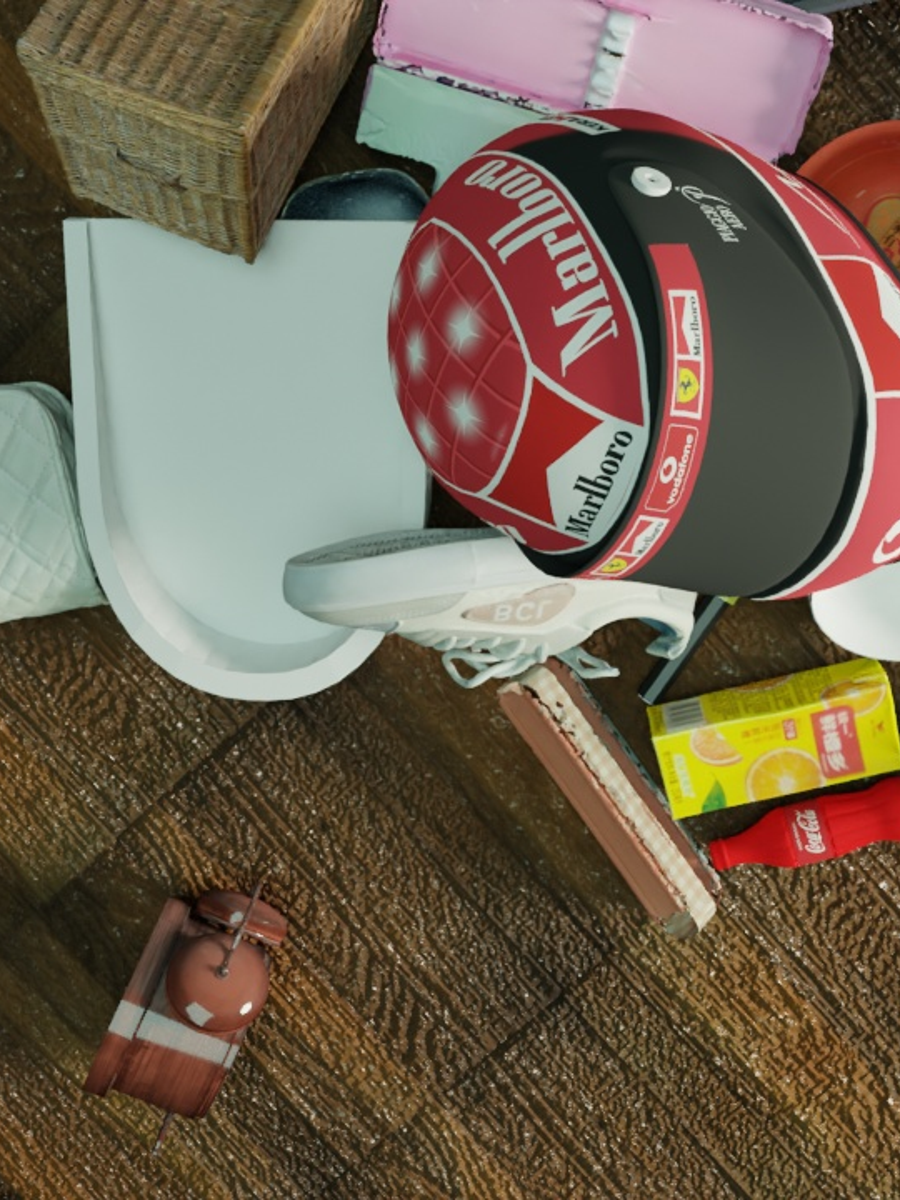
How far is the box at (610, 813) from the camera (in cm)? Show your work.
Opposite edges: (524, 672), (705, 925)
Real size across the view ≈ 18.2 cm
Apparent size = √((705 − 524)² + (925 − 672)²) = 311 px
Focal length ≈ 1530 px
Depth = focal length × real size / apparent size = 1530 × 18.2 / 311 = 89.5 cm
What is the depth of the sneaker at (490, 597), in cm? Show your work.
Opposite edges: (286, 602), (696, 602)
Real size across the view ≈ 21.8 cm
Apparent size = 696 − 286 = 410 px
Depth = focal length × real size / apparent size = 1530 × 21.8 / 410 = 81.4 cm
